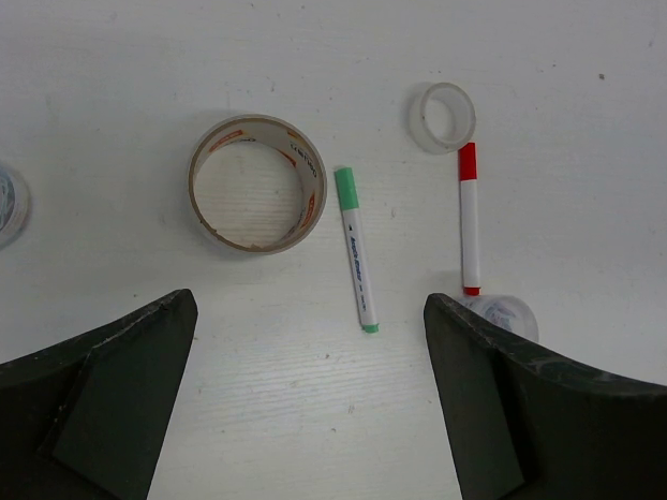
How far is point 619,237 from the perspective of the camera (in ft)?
1.31

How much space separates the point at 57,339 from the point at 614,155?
482 mm

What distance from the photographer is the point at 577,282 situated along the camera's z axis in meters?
0.38

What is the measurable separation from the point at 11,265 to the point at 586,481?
0.980 feet

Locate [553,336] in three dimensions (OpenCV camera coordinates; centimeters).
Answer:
(19.5, 7.6, 37.3)

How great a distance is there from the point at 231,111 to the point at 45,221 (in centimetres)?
13.8

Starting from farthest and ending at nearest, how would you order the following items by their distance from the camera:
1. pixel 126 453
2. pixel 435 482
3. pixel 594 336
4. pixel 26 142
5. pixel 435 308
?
pixel 594 336 > pixel 435 482 > pixel 26 142 > pixel 435 308 > pixel 126 453

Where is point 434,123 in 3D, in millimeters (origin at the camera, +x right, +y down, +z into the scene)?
(81, -101, 339)

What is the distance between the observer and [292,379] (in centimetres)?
30.0

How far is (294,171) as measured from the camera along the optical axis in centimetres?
30.2

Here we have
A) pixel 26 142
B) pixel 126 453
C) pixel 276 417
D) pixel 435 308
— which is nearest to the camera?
pixel 126 453

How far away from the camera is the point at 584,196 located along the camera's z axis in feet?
1.27

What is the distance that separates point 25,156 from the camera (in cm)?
25.1

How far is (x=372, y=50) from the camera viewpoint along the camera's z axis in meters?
0.32

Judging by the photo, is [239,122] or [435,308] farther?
[239,122]

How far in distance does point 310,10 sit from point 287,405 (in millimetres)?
288

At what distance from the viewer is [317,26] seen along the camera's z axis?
311mm

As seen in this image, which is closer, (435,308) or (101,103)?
(435,308)

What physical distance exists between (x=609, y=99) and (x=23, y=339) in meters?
0.51

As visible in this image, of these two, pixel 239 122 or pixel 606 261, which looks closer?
pixel 239 122

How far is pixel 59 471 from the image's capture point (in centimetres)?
7.4

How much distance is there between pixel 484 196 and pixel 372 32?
0.16 meters

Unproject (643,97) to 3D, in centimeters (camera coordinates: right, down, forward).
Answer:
(30.1, -14.8, 41.2)
